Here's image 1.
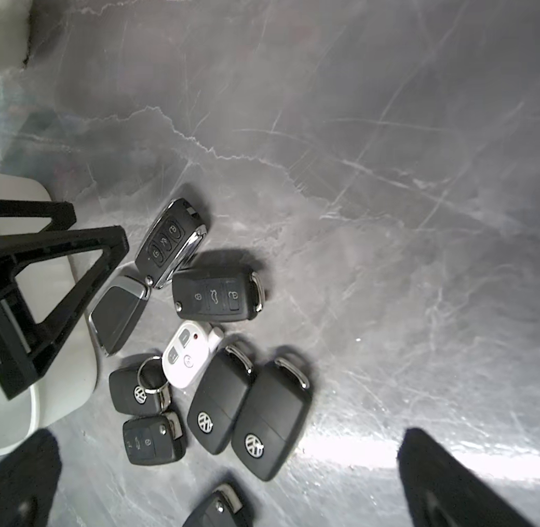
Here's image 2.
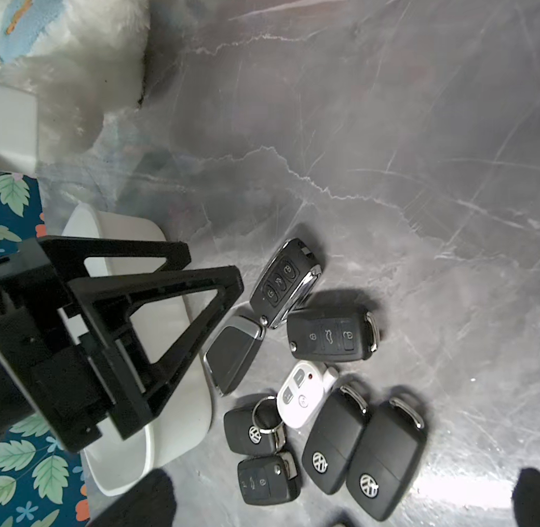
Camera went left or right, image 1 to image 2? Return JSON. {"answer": "left"}
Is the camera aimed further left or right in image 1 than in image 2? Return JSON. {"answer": "right"}
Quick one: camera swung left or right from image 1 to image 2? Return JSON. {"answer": "left"}
